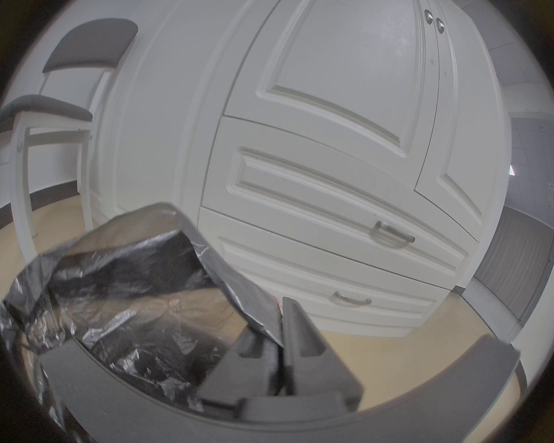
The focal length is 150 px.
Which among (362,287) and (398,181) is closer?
(398,181)

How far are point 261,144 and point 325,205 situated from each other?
15.8 centimetres

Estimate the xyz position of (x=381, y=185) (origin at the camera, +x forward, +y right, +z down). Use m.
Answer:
(0.238, 0.193, -0.067)

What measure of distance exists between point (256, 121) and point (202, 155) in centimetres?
12.2

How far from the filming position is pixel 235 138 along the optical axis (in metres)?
0.242

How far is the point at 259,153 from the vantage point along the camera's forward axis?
247 mm

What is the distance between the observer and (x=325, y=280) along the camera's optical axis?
0.314 m

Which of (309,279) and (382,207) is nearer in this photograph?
(382,207)

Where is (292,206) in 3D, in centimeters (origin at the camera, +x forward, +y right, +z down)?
(27.1, 2.9, -2.8)

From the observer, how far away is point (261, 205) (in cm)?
27.6

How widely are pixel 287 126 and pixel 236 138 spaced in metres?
0.093

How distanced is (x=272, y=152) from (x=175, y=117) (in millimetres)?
229

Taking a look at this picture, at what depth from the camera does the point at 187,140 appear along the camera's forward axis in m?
0.250

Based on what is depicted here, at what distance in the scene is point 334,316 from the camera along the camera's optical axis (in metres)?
0.350

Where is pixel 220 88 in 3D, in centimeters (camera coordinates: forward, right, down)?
(21.2, -10.7, -25.1)

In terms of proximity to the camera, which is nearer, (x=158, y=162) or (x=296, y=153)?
(x=296, y=153)

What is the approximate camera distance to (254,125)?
0.759 feet

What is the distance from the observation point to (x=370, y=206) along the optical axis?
0.829ft

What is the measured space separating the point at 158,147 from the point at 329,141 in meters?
0.359

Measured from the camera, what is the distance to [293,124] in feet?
0.737

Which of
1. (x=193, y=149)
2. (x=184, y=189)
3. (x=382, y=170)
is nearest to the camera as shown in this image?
(x=382, y=170)

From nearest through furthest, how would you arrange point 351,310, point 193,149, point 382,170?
point 382,170 < point 193,149 < point 351,310

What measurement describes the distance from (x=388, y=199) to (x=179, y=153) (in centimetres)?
42.7
